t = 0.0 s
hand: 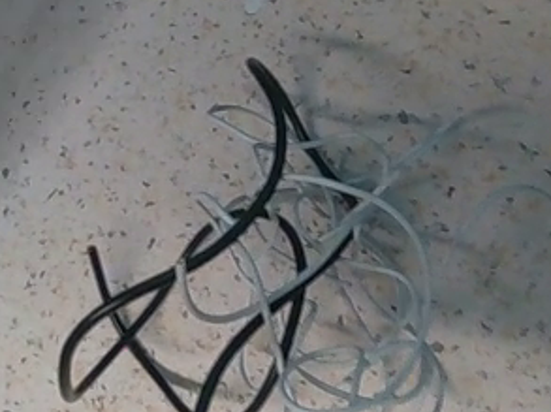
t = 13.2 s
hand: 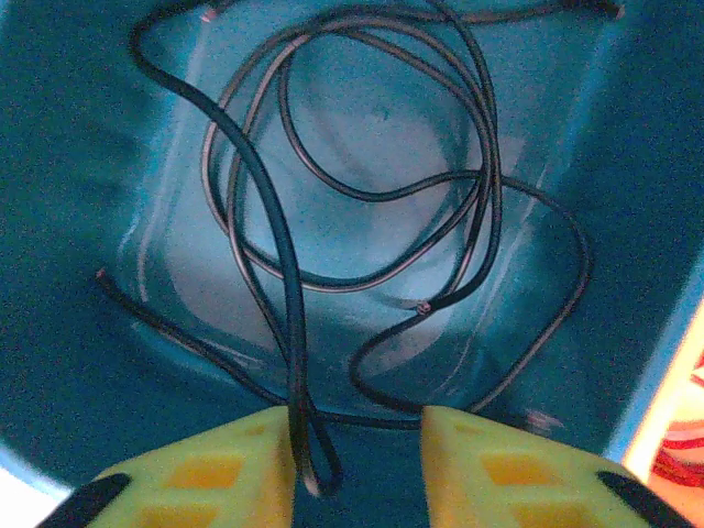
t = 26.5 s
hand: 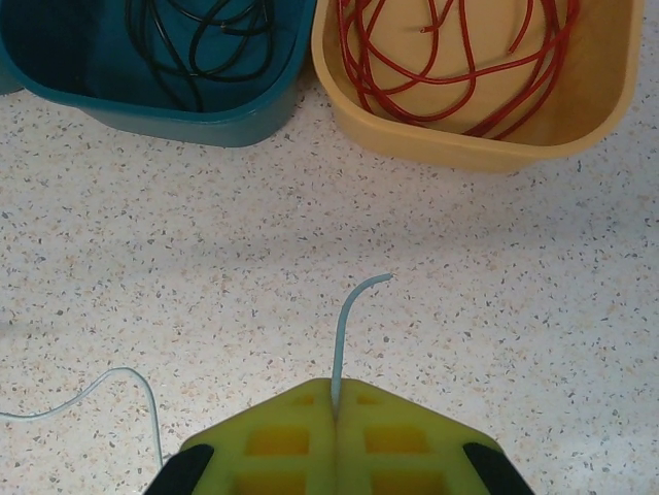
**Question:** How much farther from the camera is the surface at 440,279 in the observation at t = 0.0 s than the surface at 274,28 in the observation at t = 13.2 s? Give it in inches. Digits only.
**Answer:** 3.3

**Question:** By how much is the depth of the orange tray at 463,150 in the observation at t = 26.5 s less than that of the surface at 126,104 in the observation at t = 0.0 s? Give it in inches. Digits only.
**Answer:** 3.0

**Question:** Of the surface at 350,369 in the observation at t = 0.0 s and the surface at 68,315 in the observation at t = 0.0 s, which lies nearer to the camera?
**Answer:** surface at 350,369 in the observation at t = 0.0 s

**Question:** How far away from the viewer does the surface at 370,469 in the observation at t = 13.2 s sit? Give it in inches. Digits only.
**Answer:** 5.5

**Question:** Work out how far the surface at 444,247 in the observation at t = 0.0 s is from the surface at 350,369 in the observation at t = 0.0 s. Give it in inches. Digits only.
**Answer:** 1.9

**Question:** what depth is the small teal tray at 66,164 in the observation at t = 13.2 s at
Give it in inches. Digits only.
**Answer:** 4.4

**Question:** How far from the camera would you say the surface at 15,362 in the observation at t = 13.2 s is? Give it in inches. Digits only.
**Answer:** 4.1

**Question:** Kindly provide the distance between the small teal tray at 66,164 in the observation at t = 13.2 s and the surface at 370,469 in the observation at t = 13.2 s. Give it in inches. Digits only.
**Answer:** 5.0

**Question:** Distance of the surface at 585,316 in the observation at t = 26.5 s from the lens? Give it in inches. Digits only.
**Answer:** 9.8

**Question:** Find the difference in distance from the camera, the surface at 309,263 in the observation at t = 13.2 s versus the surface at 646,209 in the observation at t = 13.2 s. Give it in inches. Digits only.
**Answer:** 1.5

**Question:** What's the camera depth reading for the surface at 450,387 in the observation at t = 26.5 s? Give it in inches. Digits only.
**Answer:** 9.6

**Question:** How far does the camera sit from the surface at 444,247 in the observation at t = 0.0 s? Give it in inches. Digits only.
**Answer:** 9.0

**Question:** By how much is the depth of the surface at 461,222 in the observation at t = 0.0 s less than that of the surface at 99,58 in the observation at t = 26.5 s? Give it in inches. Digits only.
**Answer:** 1.4

